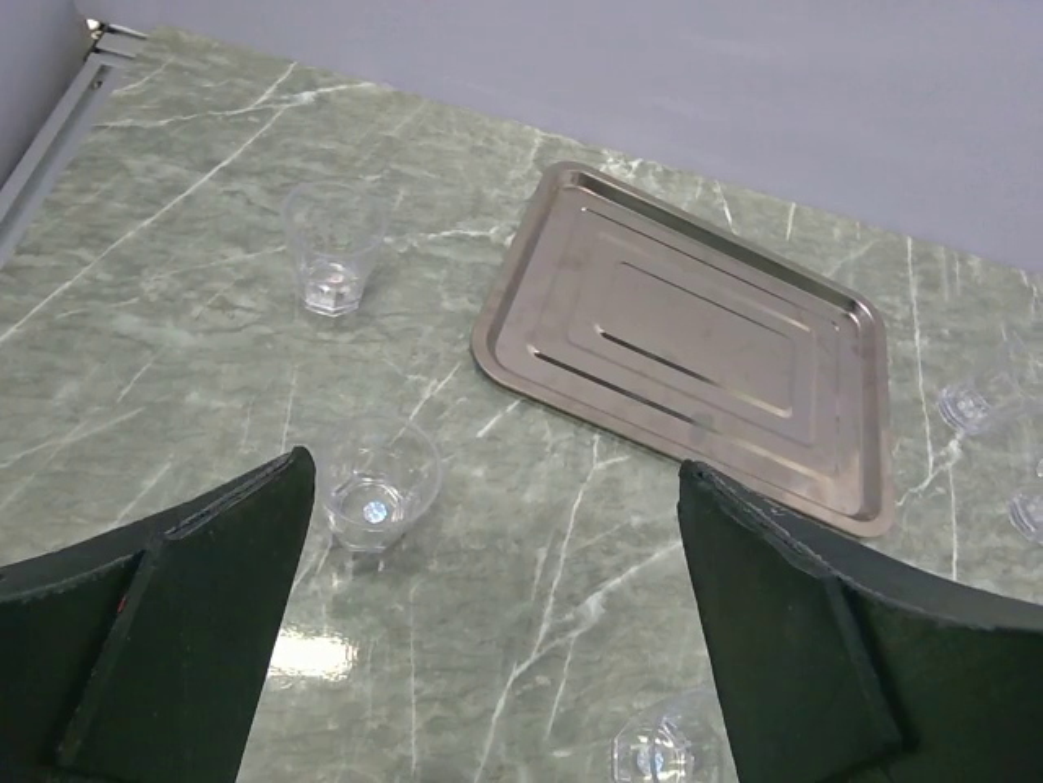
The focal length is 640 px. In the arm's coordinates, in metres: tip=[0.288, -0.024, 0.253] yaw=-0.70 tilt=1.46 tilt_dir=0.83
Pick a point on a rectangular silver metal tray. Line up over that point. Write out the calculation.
Rectangular silver metal tray: at (631, 317)
Going straight down, the gripper lands at: (380, 661)
Error right in the image ≈ 0.167 m
Error up in the image ≈ 0.273 m
Image right, in the arm's axes = (cos(yaw), sin(yaw)) = (cos(-0.70), sin(-0.70)) = (0.765, -0.644)
Image up, in the arm's axes = (-sin(yaw), cos(yaw)) = (0.644, 0.765)
Move = error right × image right + error up × image up = 0.167 × (0.765, -0.644) + 0.273 × (0.644, 0.765) = (0.304, 0.101) m
Target = tip + move = (0.288, -0.024) + (0.304, 0.101) = (0.592, 0.077) m
Length of the move = √(0.304² + 0.101²) = 0.320 m
Lined up before the move (within 0.02 m)? 0.320 ≥ 0.02, so no
